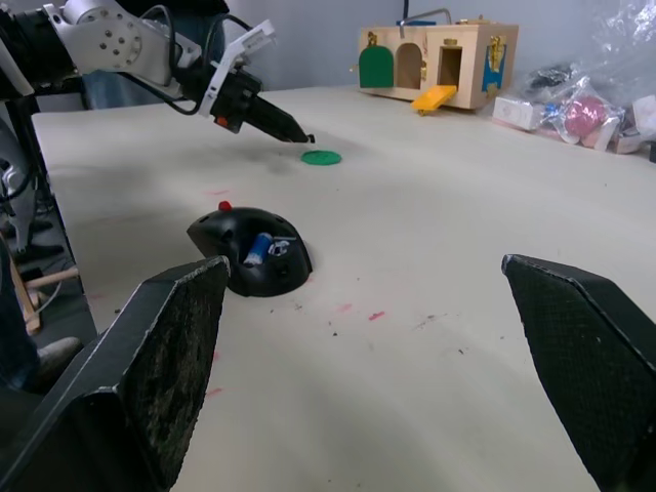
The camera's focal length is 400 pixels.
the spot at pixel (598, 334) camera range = 68 mm
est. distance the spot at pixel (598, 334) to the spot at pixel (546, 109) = 654 mm
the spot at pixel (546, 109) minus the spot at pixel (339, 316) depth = 380 mm
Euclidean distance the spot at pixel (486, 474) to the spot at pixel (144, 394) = 136 mm
